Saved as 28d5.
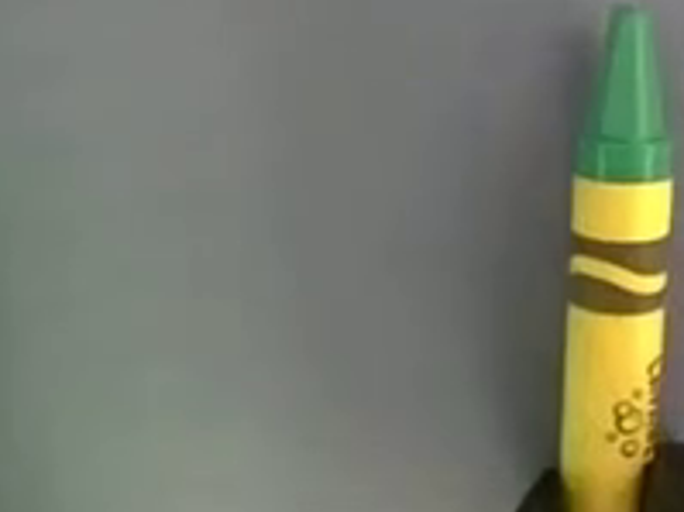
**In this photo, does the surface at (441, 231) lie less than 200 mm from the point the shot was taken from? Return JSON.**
{"value": true}

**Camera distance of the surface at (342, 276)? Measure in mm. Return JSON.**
{"value_mm": 96}

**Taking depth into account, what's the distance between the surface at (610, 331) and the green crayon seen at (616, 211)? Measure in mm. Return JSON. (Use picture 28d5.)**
{"value_mm": 10}

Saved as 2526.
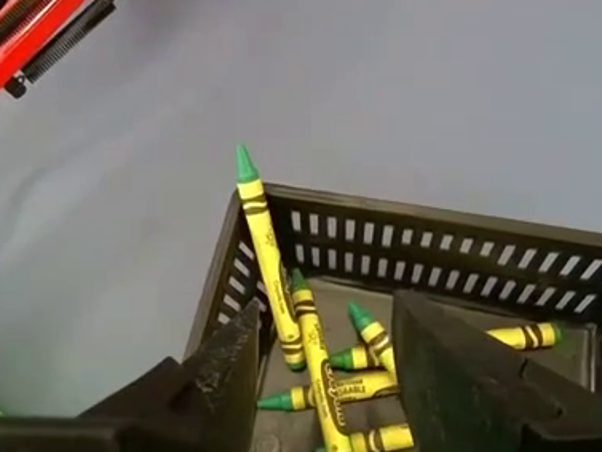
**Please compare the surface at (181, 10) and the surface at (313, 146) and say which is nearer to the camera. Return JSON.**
{"value": "surface at (313, 146)"}

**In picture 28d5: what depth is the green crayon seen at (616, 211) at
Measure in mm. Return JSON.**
{"value_mm": 87}

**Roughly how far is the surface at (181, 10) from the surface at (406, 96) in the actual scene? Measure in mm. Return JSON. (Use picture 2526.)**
{"value_mm": 143}

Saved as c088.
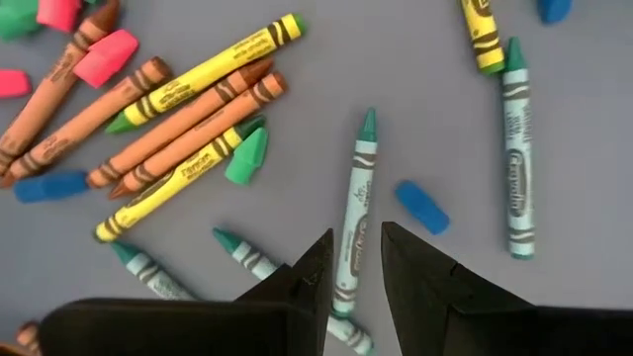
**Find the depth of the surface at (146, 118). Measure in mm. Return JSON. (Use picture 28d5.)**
{"value_mm": 94}

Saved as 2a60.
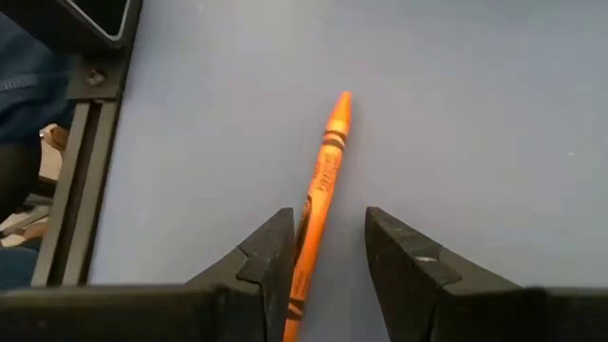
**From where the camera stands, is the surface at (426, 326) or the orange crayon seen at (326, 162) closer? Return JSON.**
{"value": "surface at (426, 326)"}

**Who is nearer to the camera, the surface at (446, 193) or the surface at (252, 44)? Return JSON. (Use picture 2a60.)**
{"value": "surface at (446, 193)"}

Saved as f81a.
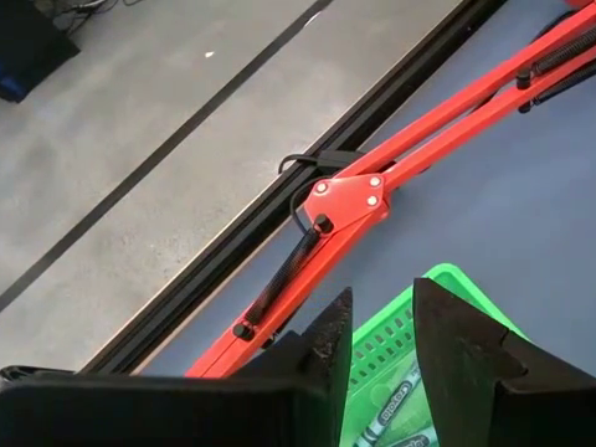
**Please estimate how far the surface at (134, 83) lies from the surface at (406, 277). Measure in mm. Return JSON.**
{"value_mm": 1799}

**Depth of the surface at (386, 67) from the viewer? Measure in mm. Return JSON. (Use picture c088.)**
{"value_mm": 130}

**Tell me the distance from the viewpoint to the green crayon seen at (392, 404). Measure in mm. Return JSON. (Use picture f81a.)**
{"value_mm": 227}

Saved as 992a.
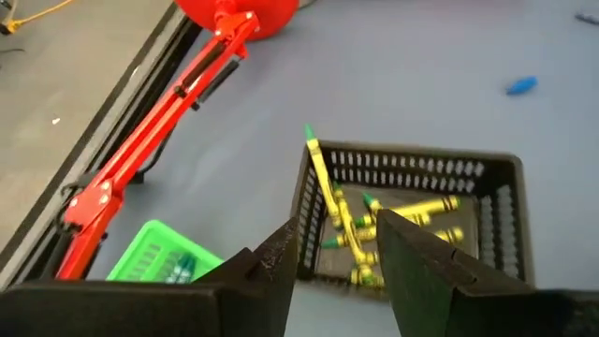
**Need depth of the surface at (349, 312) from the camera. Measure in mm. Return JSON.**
{"value_mm": 236}

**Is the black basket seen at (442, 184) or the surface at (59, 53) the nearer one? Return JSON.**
{"value": "black basket seen at (442, 184)"}

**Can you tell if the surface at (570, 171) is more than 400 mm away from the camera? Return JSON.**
{"value": false}

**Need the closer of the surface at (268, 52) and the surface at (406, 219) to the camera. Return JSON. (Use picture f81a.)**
{"value": "surface at (406, 219)"}

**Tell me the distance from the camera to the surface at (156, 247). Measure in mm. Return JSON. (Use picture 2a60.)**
{"value_mm": 121}

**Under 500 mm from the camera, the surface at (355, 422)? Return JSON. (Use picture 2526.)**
{"value": true}

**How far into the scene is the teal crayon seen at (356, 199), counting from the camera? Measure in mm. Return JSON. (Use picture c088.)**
{"value_mm": 135}

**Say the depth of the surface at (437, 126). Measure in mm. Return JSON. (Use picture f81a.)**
{"value_mm": 250}

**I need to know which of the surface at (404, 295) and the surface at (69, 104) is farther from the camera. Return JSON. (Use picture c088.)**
{"value": "surface at (69, 104)"}

